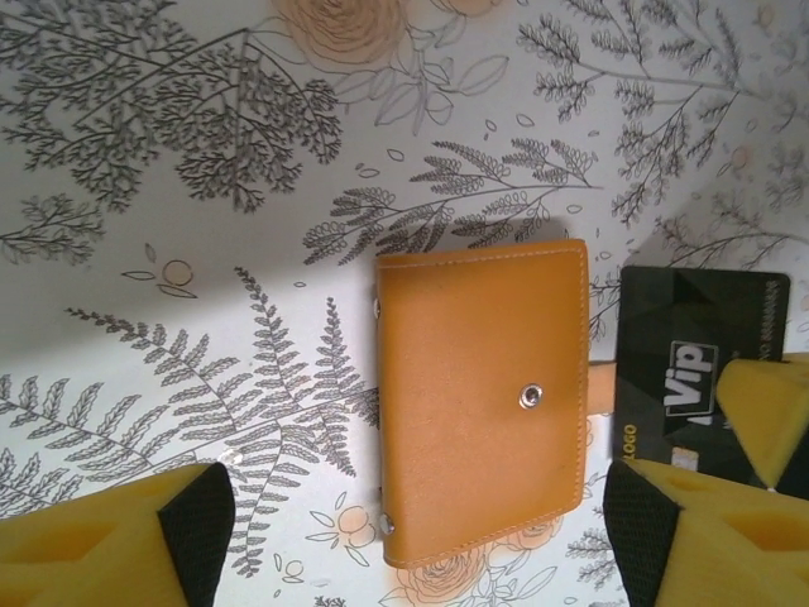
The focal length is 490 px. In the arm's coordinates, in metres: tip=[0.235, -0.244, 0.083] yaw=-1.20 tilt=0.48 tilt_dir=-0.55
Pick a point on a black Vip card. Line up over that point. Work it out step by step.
Black Vip card: at (687, 321)
Going straight down, the gripper lands at: (332, 379)
Error right in the picture ≈ 0.126 m
Error up in the picture ≈ 0.011 m
Picture right, in the arm's axes = (cos(yaw), sin(yaw)) = (cos(-1.20), sin(-1.20)) = (0.362, -0.932)
Picture up, in the arm's axes = (-sin(yaw), cos(yaw)) = (0.932, 0.362)
Move = error right · picture right + error up · picture up = 0.126 · (0.362, -0.932) + 0.011 · (0.932, 0.362) = (0.056, -0.113) m
Goal = tip + move = (0.235, -0.244) + (0.056, -0.113) = (0.291, -0.357) m
Distance to move = √(0.056² + (-0.113)²) = 0.126 m
Lined up to begin with (within 0.02 m)? 0.126 ≥ 0.02, so no
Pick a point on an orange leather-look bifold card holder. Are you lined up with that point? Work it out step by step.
Orange leather-look bifold card holder: at (484, 325)
Going straight down, the gripper lands at: (332, 379)
Error right in the picture ≈ 0.047 m
Error up in the picture ≈ 0.016 m
Picture right, in the arm's axes = (cos(yaw), sin(yaw)) = (cos(-1.20), sin(-1.20)) = (0.362, -0.932)
Picture up, in the arm's axes = (-sin(yaw), cos(yaw)) = (0.932, 0.362)
Move = error right · picture right + error up · picture up = 0.047 · (0.362, -0.932) + 0.016 · (0.932, 0.362) = (0.032, -0.038) m
Goal = tip + move = (0.235, -0.244) + (0.032, -0.038) = (0.267, -0.282) m
Distance to move = √(0.032² + (-0.038)²) = 0.050 m
Lined up (within 0.02 m)? 0.050 ≥ 0.02, so no
